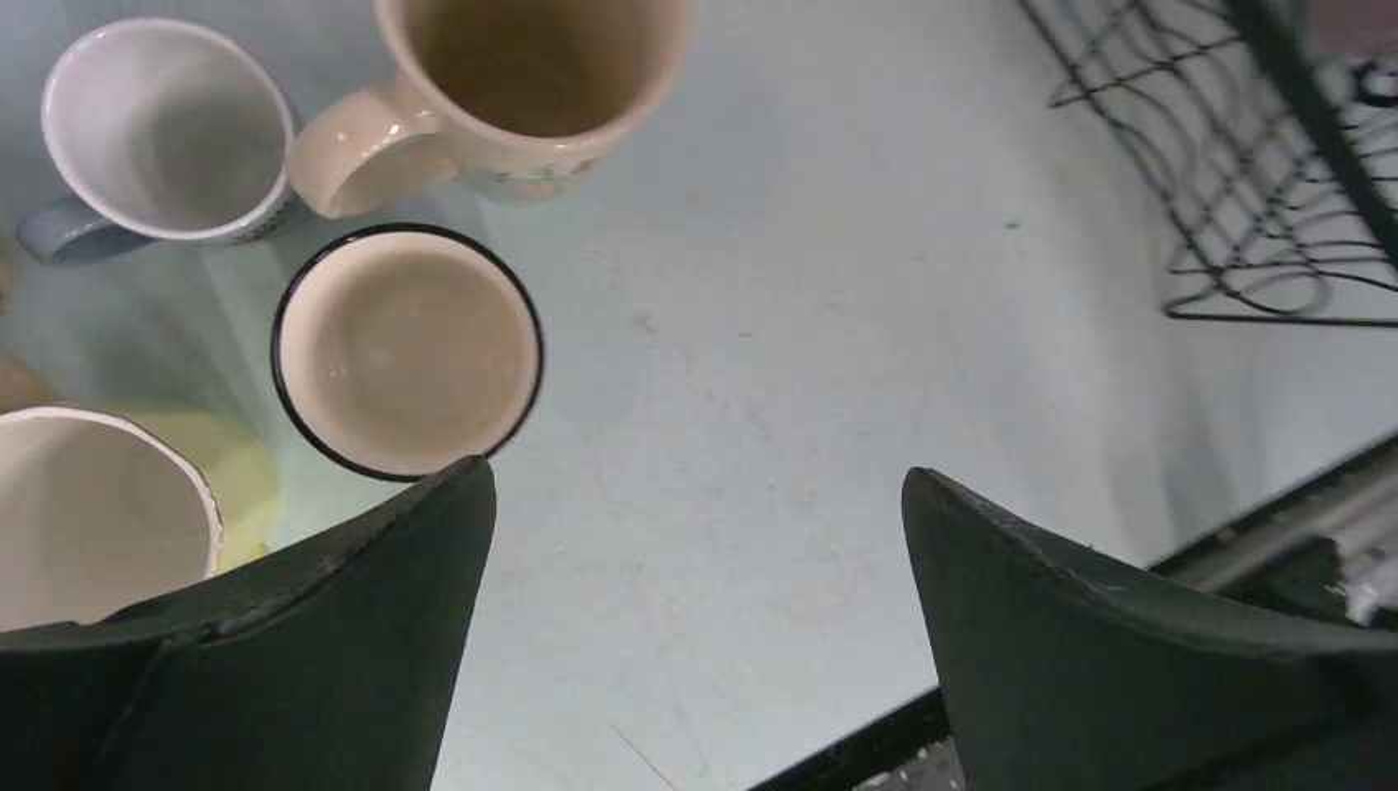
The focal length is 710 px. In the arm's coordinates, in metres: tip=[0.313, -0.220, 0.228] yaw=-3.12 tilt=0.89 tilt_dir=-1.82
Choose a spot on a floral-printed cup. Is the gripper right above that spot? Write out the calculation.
Floral-printed cup: at (536, 78)
Going straight down, the gripper lands at: (566, 423)
Offset right in the image ≈ -0.013 m
Offset up in the image ≈ 0.163 m
Image right, in the arm's axes = (cos(yaw), sin(yaw)) = (cos(-3.12), sin(-3.12)) = (-1.000, -0.022)
Image up, in the arm's axes = (-sin(yaw), cos(yaw)) = (0.022, -1.000)
Move = offset right × image right + offset up × image up = -0.013 × (-1.000, -0.022) + 0.163 × (0.022, -1.000) = (0.017, -0.163) m
Target = tip + move = (0.313, -0.220) + (0.017, -0.163) = (0.330, -0.383) m
Distance to move = √(0.017² + (-0.163)²) = 0.164 m
Lined up (within 0.02 m)? 0.164 ≥ 0.02, so no
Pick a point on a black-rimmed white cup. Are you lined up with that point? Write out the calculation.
Black-rimmed white cup: at (404, 330)
Going straight down, the gripper lands at: (566, 423)
Offset right in the image ≈ -0.074 m
Offset up in the image ≈ 0.045 m
Image right, in the arm's axes = (cos(yaw), sin(yaw)) = (cos(-3.12), sin(-3.12)) = (-1.000, -0.022)
Image up, in the arm's axes = (-sin(yaw), cos(yaw)) = (0.022, -1.000)
Move = offset right × image right + offset up × image up = -0.074 × (-1.000, -0.022) + 0.045 × (0.022, -1.000) = (0.075, -0.043) m
Target = tip + move = (0.313, -0.220) + (0.075, -0.043) = (0.388, -0.263) m
Distance to move = √(0.075² + (-0.043)²) = 0.086 m
Lined up (within 0.02 m)? 0.086 ≥ 0.02, so no
